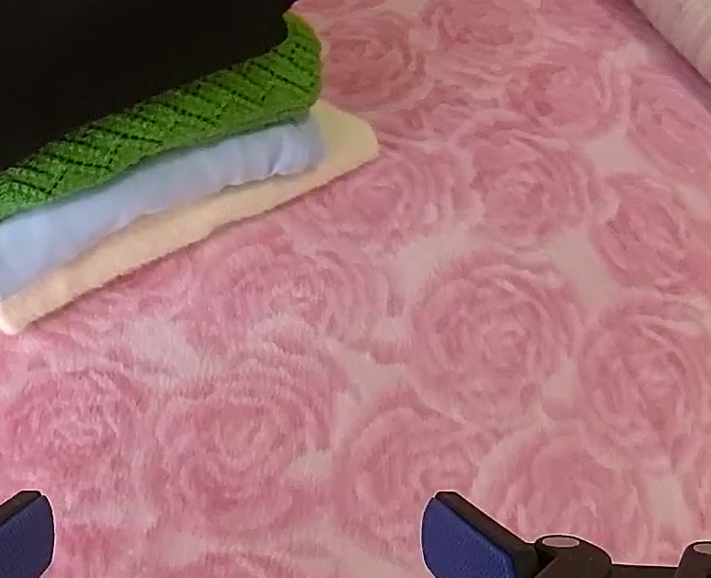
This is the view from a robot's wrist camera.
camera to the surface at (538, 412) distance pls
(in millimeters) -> 459 millimeters.
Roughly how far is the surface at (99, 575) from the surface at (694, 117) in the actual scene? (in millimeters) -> 650 millimeters.
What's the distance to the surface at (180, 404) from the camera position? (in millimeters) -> 439 millimeters.
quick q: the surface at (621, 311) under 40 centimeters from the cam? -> No.
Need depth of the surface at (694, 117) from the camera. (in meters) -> 0.613 meters.
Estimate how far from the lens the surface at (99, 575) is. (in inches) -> 14.7 inches.
